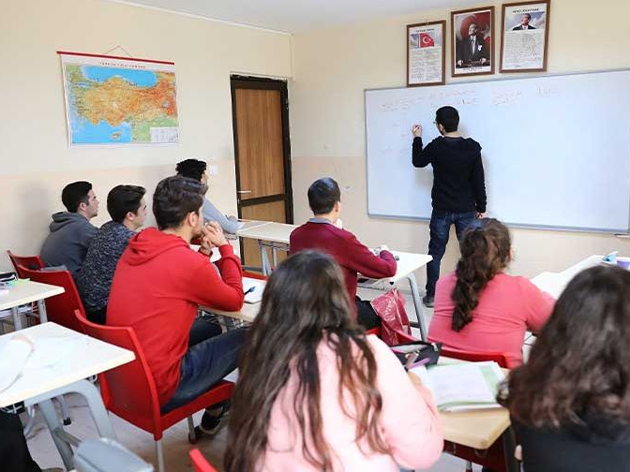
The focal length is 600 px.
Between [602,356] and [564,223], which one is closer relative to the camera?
[602,356]

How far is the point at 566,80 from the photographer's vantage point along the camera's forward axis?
4.45 metres

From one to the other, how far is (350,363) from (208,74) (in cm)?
439

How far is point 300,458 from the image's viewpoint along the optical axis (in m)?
1.20

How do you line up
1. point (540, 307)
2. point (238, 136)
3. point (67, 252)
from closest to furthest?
point (540, 307), point (67, 252), point (238, 136)

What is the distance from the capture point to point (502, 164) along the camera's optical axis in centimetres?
489

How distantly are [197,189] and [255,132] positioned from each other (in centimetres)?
347

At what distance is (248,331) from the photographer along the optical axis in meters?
1.35

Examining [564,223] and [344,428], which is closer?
[344,428]

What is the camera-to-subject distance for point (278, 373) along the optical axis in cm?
121

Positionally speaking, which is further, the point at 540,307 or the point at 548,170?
the point at 548,170

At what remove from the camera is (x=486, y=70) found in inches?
190

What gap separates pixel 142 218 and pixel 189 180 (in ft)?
2.97

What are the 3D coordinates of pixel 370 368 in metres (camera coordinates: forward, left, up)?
(1.22, -0.11, -0.27)

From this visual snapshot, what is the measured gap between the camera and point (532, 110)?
15.3 feet

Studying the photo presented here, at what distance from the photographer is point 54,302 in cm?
325

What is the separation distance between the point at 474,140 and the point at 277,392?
4050mm

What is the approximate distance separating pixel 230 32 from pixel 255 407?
4.68 meters

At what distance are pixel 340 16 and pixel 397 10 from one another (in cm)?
49

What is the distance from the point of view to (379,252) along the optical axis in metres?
3.38

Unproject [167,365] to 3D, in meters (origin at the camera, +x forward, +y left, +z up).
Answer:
(2.24, 0.55, -0.48)

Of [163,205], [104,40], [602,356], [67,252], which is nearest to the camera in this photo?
[602,356]

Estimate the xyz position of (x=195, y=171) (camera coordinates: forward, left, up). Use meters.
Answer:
(4.47, 0.89, 0.48)
